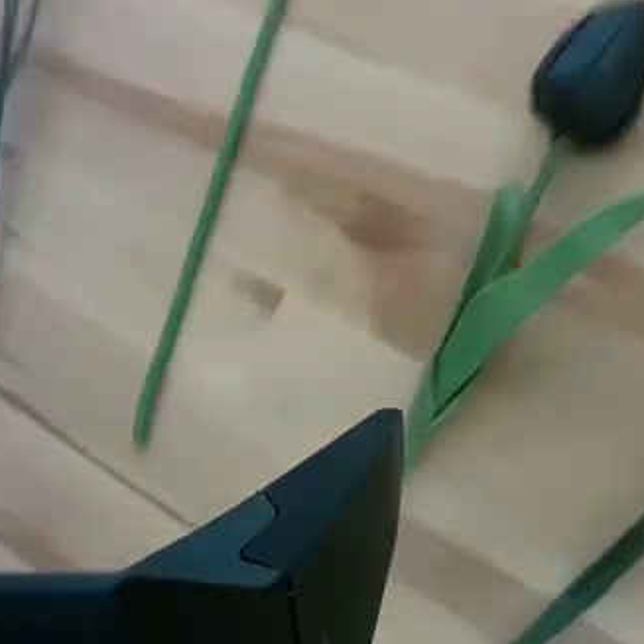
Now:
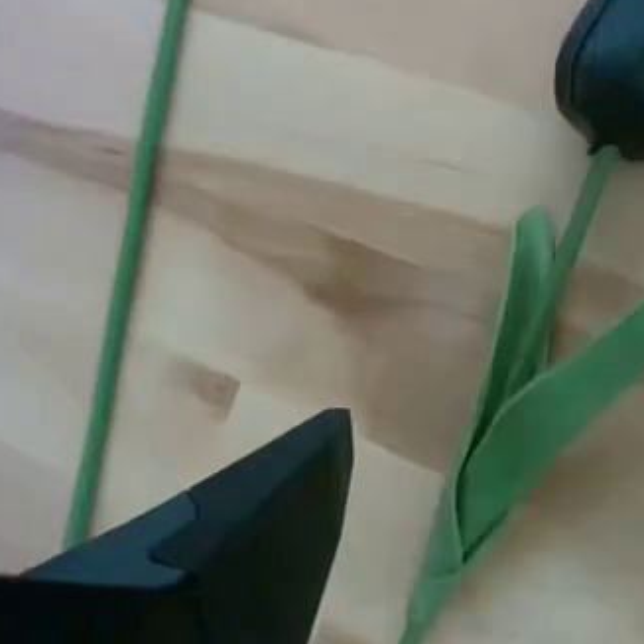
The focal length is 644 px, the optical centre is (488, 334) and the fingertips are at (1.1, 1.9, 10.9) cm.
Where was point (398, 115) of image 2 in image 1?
[420, 110]
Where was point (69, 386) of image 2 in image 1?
[156, 289]
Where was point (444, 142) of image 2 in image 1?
[450, 131]
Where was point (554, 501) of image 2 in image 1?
[501, 385]
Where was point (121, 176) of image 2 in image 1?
[216, 139]
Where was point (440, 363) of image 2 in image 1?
[431, 286]
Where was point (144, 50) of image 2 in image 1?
[244, 50]
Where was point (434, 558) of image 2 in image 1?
[415, 415]
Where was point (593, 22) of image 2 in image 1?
[556, 55]
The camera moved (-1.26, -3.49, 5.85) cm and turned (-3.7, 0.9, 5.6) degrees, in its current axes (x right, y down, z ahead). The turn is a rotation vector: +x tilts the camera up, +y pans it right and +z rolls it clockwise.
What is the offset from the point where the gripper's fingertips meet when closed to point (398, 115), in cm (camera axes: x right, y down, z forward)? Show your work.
Same point in image 1: (420, 110)
Lens distortion: small
Corrected for the turn = (420, 110) rotated by (3.7, -0.9, -5.6) degrees = (384, 70)
Shift in y = 70 - 115 = -45 px
Pixels from centre = 70 - 334 = -264 px
Depth = (focal length * move down - pixels from centre * move ahead) / shift = (644 * (-3.49) - (-264) * 5.85) / (-45) = (-2247.56 - (-1544.4)) / (-45) = -703.16 / (-45) = 15.6 cm
Right of the camera = (x - centre x) * depth / focal length = (398 - 488) * 15.6 / 644 = -2.2 cm
Down from the camera = (y - centre y) * depth / focal length = (115 - 334) * 15.6 / 644 = -5.3 cm
From the fingertips = (right, down, depth) - fingertips = (-2.2, -5.3, 15.6) - (1.1, 1.9, 10.9) = (-3.3, -7.2, 4.7) cm
Would the fingertips close on that exact spot? no
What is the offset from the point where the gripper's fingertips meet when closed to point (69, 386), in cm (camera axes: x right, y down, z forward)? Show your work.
Same point in image 1: (156, 289)
Lens distortion: small
Corrected for the turn = (156, 289) rotated by (3.7, -0.9, -5.6) degrees = (136, 280)
Shift in y = 280 - 386 = -106 px
Pixels from centre = 280 - 334 = -54 px
Depth = (focal length * move down - pixels from centre * move ahead) / shift = (644 * (-3.49) - (-54) * 5.85) / (-106) = (-2247.56 - (-315.9)) / (-106) = -1931.66 / (-106) = 18.2 cm
Right of the camera ~ -12.0 cm
Down from the camera ~ 1.5 cm
From the fingertips = (right, down, depth) - fingertips = (-12.0, 1.5, 18.2) - (1.1, 1.9, 10.9) = (-13.1, -0.4, 7.3) cm
Would the fingertips close on that exact spot? no
